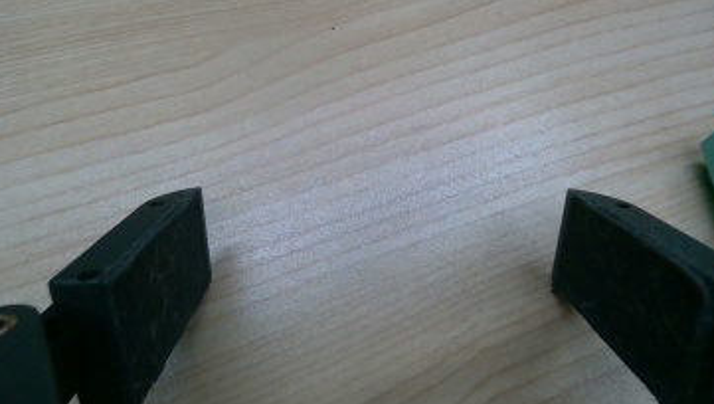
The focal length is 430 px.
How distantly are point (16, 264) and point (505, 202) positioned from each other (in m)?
0.121

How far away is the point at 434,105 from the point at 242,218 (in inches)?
2.48

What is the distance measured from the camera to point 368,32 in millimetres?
138

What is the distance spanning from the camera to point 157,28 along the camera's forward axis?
0.444ft

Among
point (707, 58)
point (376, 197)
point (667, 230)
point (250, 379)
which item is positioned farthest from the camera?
point (707, 58)

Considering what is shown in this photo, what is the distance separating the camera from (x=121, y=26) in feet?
0.445

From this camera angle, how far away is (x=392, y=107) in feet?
0.408

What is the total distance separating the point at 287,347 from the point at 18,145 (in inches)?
3.69

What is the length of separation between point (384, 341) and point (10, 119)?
0.120 m

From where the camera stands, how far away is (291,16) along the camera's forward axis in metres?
0.140

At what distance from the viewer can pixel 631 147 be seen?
12.1 cm

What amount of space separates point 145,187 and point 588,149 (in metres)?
0.120

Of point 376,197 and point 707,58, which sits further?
point 707,58

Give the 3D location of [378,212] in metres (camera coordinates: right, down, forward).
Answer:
(0.005, 0.003, 0.110)

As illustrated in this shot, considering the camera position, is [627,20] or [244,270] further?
[627,20]

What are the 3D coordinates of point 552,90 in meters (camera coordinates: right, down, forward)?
(0.059, -0.034, 0.129)

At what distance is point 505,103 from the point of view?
0.415ft

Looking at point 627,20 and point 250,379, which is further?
point 627,20

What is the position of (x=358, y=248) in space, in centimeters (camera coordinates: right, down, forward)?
(0.0, 1.1, 10.5)

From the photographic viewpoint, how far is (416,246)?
106 millimetres

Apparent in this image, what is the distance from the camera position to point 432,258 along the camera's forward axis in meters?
0.105

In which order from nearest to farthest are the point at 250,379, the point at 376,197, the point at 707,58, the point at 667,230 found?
the point at 667,230 < the point at 250,379 < the point at 376,197 < the point at 707,58

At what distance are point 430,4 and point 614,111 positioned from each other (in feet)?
0.220
